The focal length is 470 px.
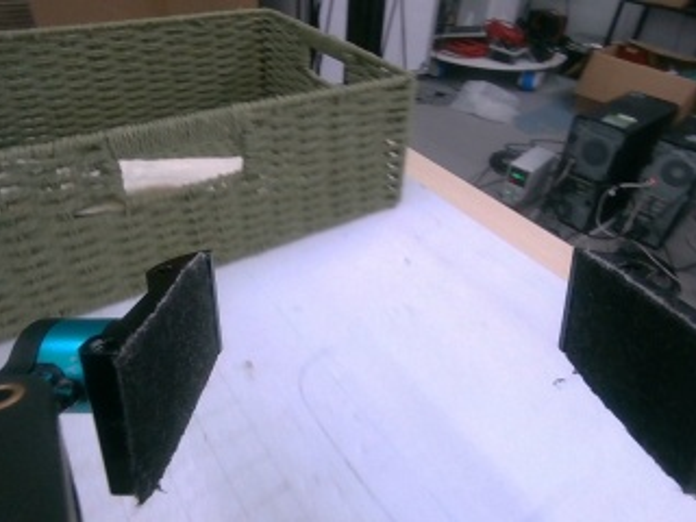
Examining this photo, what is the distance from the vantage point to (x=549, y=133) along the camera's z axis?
7.385 ft

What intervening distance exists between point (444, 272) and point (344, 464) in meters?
0.178

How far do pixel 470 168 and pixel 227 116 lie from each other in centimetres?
179.1

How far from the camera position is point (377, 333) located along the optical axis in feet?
1.058

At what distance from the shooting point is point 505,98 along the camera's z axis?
2.440 metres

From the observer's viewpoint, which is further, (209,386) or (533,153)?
(533,153)

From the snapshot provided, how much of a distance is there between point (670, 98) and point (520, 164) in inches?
39.94

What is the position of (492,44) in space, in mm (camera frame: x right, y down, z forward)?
(806, -1208, 2637)

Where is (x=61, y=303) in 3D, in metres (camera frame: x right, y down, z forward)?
(-0.187, 0.028, 0.304)

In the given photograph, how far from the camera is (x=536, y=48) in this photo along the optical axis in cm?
266.5

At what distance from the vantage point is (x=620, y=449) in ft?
0.874

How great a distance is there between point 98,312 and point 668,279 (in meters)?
1.601

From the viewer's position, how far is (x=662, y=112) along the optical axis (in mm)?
1511

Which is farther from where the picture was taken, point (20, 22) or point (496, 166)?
point (20, 22)

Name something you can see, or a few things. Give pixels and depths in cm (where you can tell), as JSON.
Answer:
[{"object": "cloth", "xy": [179, 170]}, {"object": "basket", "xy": [9, 240], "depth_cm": 26.7}]

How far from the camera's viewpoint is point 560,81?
9.254 feet

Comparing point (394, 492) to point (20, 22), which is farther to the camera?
point (20, 22)

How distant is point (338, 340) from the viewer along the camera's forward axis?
31.6 cm
